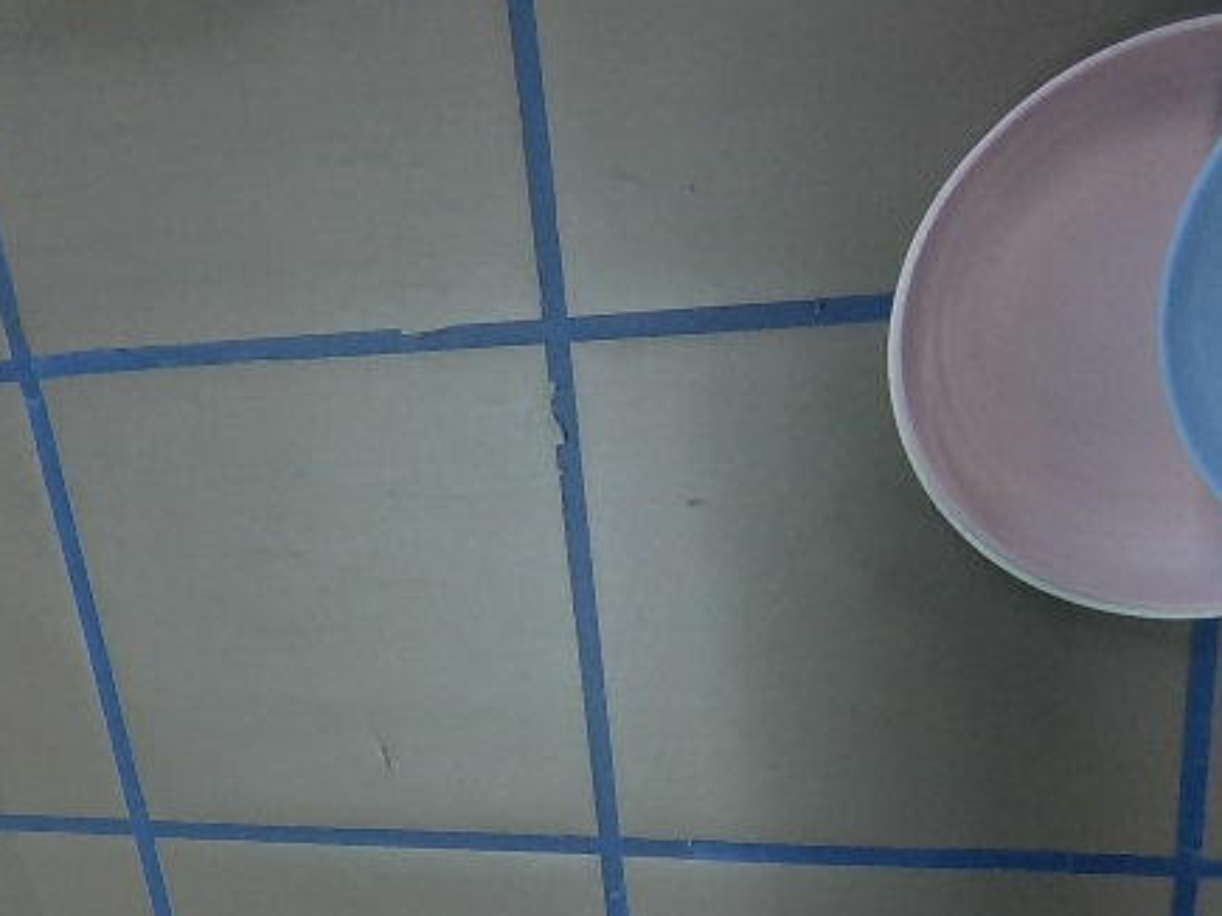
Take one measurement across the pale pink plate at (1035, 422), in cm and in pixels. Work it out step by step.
Real size ≈ 19.0 cm
Edges: (1104, 608), (1107, 51)
Size in the image = √((1107 - 1104)² + (608 - 51)²) = 557 px
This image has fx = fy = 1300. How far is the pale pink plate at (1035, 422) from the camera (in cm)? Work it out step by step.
Depth = focal length × real size / size in the image = 1300 × 19.0 / 557 = 44.3 cm
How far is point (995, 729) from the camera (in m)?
0.530
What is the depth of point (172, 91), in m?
0.512
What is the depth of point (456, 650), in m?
0.576
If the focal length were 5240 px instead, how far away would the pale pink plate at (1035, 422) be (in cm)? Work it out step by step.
Depth = focal length × real size / size in the image = 5240 × 19.0 / 557 = 178.7 cm
